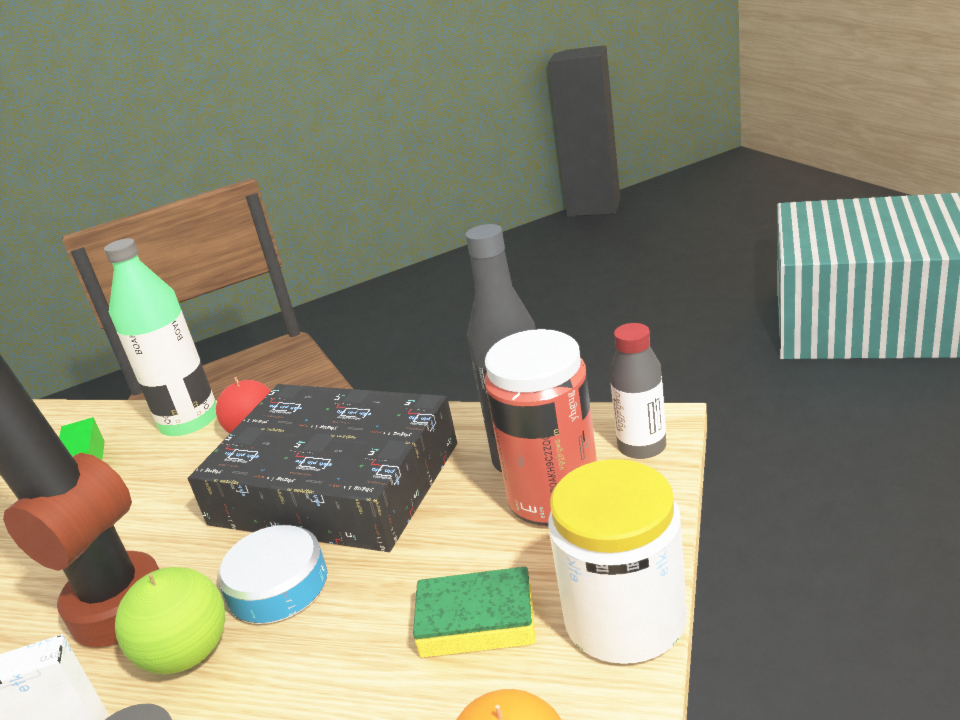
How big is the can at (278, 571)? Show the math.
Physical size ≈ 8.2 cm
Edges: (223, 594), (322, 554)
Size in pixels = √((322 - 223)² + (594 - 554)²) = 107 px
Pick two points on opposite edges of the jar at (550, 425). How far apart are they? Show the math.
Physical size ≈ 7.9 cm
Edges: (495, 436), (591, 418)
Size in pixels = √((591 - 495)² + (436 - 418)²) = 98 px
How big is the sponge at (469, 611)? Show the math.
Physical size ≈ 8.8 cm
Edges: (414, 618), (532, 604)
Size in pixels = √((532 - 414)² + (618 - 604)²) = 119 px
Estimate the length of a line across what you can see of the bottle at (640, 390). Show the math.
Physical size ≈ 4.3 cm
Edges: (612, 393), (662, 388)
Size in pixels = √((662 - 612)² + (393 - 388)²) = 50 px
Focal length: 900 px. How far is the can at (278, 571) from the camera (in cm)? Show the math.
Depth = focal length × physical size / size in pixels = 900 × 8.2 / 107 = 69.0 cm
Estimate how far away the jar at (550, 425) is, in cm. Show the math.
Depth = focal length × physical size / size in pixels = 900 × 7.9 / 98 = 72.6 cm
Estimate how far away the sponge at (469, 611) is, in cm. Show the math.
Depth = focal length × physical size / size in pixels = 900 × 8.8 / 119 = 66.6 cm
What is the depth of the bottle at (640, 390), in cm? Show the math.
Depth = focal length × physical size / size in pixels = 900 × 4.3 / 50 = 77.4 cm
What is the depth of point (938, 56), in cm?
305.3
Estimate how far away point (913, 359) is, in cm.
246.1
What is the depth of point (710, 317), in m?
2.835
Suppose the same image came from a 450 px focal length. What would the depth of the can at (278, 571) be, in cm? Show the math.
Depth = focal length × physical size / size in pixels = 450 × 8.2 / 107 = 34.5 cm
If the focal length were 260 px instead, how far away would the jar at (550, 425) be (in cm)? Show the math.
Depth = focal length × physical size / size in pixels = 260 × 7.9 / 98 = 21.0 cm
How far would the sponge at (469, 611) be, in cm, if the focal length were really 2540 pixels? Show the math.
Depth = focal length × physical size / size in pixels = 2540 × 8.8 / 119 = 187.8 cm
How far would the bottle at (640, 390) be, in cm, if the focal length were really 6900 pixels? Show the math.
Depth = focal length × physical size / size in pixels = 6900 × 4.3 / 50 = 593.4 cm
